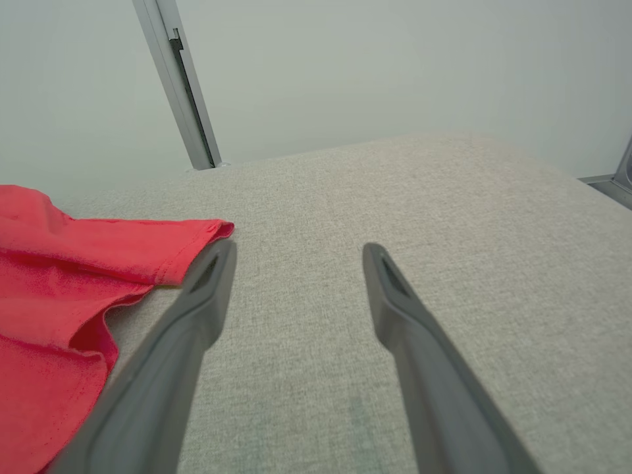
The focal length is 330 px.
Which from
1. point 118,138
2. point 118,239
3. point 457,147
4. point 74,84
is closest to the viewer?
point 118,239

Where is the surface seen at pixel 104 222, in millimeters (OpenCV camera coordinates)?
(-195, -13, 287)

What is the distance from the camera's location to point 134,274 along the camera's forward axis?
0.211 m

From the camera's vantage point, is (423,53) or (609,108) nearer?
(423,53)

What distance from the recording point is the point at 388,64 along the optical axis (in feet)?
1.985

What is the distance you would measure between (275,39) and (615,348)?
2.007 feet

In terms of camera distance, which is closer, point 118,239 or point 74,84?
point 118,239

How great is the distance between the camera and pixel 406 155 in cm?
36.2

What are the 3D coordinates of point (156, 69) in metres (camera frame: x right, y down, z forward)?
(-0.290, -0.305, 0.563)

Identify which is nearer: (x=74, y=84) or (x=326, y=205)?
(x=326, y=205)

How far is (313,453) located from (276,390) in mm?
34

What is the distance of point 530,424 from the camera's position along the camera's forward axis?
141 mm

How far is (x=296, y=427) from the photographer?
149mm

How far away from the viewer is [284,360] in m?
0.173

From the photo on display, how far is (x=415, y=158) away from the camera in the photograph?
0.349 meters

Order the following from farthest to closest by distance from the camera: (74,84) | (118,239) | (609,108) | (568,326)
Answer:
1. (609,108)
2. (74,84)
3. (118,239)
4. (568,326)

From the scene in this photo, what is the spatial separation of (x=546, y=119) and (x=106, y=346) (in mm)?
852

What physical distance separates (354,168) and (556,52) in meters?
0.571

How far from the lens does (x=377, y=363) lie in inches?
6.64

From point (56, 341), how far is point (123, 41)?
0.578m

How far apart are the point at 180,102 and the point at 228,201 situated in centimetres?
41.0

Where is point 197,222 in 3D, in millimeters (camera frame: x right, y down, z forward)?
(-98, -12, 261)

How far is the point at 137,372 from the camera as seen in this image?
6.0 centimetres
